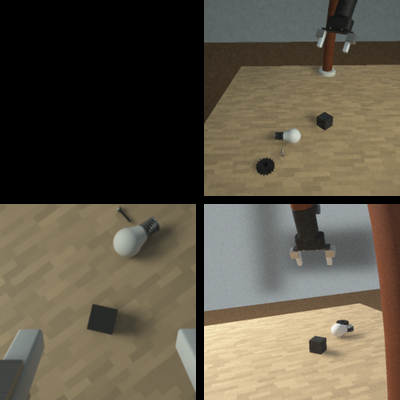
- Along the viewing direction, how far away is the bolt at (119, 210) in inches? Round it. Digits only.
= 15
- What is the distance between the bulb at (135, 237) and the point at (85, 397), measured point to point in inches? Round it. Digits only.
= 10
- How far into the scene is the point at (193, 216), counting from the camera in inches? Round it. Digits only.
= 16
